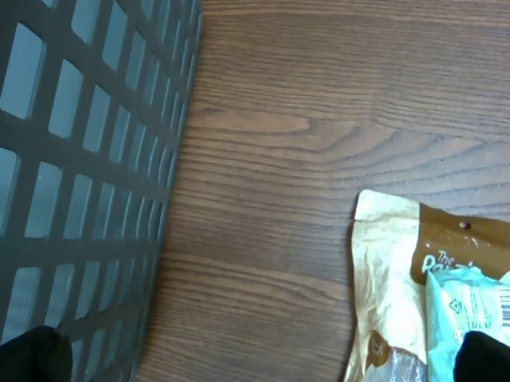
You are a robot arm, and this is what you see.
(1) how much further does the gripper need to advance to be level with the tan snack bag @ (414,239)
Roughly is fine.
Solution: 6 inches
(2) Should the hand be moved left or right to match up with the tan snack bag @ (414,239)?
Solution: right
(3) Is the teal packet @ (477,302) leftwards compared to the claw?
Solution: no
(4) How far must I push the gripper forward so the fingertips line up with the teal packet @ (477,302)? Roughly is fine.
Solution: 5 inches
